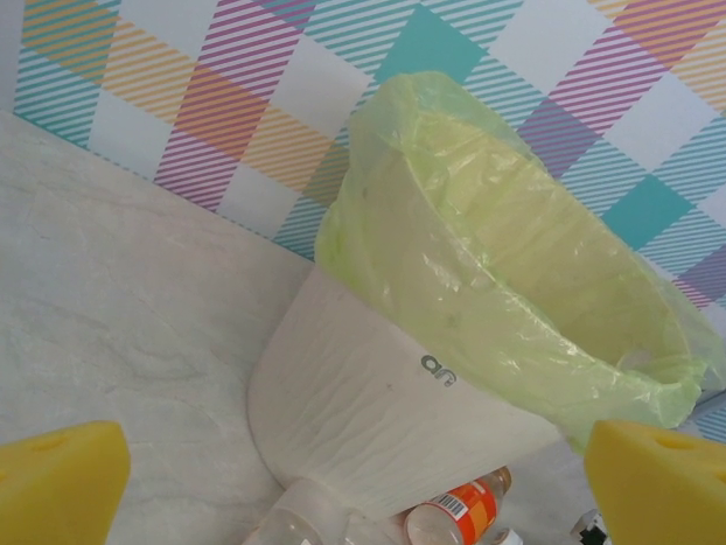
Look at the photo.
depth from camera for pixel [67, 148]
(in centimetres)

It's roughly 53.3 cm from the lens.

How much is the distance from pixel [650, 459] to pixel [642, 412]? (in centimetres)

approx 20.6 cm

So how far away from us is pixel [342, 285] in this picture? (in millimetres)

311 mm, roughly.

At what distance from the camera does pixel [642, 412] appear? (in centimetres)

I'd estimate 24.8 cm.

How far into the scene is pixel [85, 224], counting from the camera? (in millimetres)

Around 479 mm.

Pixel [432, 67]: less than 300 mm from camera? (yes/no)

No

